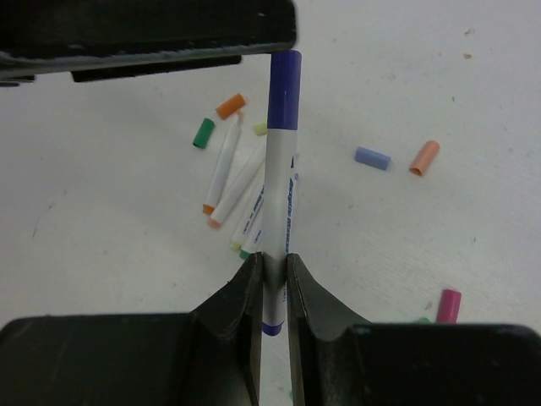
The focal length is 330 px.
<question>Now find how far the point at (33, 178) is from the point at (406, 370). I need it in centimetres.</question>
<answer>46.1</answer>
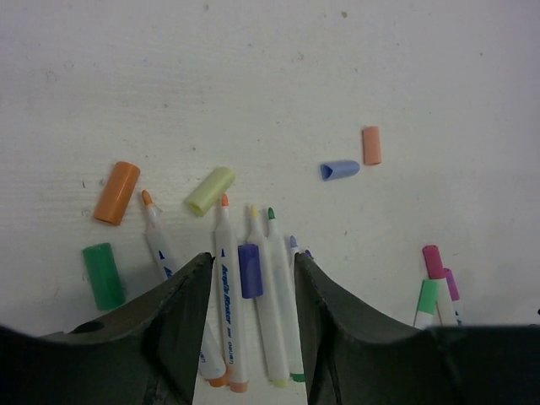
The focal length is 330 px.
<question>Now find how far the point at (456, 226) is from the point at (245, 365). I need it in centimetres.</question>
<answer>26.8</answer>
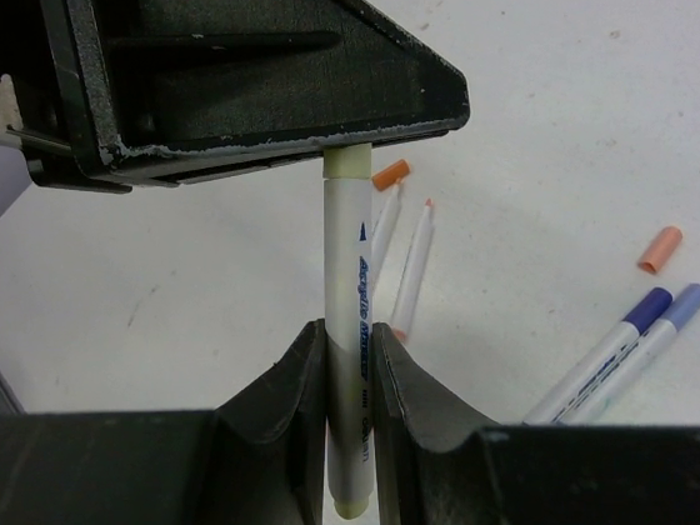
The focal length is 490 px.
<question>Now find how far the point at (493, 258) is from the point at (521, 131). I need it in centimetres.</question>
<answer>10.9</answer>
